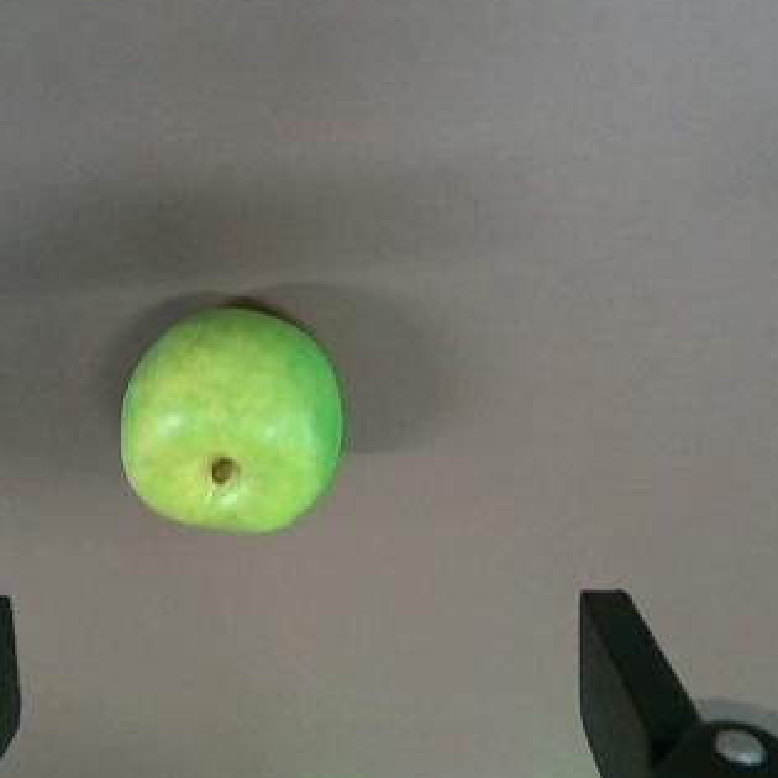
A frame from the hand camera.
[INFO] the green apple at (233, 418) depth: 0.319 metres.
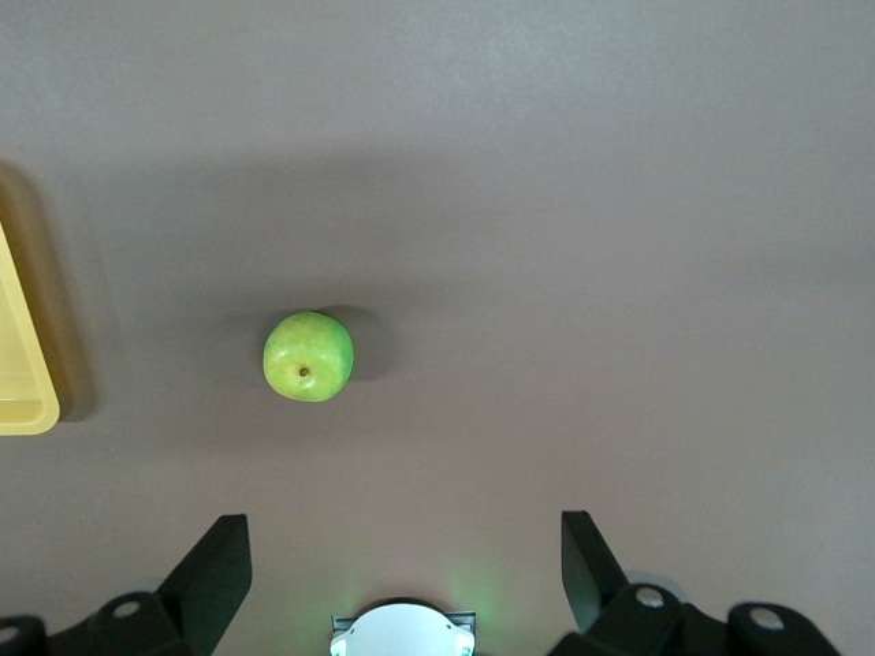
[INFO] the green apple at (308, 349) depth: 0.455 metres.
